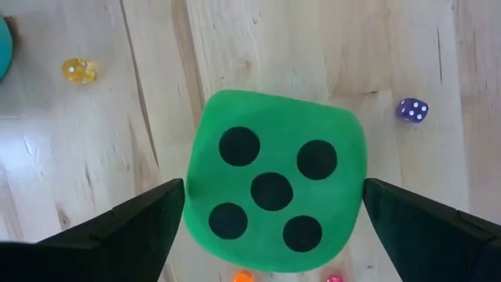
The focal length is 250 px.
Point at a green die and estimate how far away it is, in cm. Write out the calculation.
Location: (274, 184)
Opposite edges: (188, 167), (360, 200)
Span in pixels = √((360 − 188)² + (200 − 167)²) = 175 px
Physical span ≈ 7.6 cm
Depth = focal length × physical span ÷ span in pixels = 250 × 7.6 ÷ 175 = 10.9 cm
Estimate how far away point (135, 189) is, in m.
0.19
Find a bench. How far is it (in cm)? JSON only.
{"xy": [94, 157], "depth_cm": 18.9}
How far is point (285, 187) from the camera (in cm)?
10.9
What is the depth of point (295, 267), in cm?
11.4
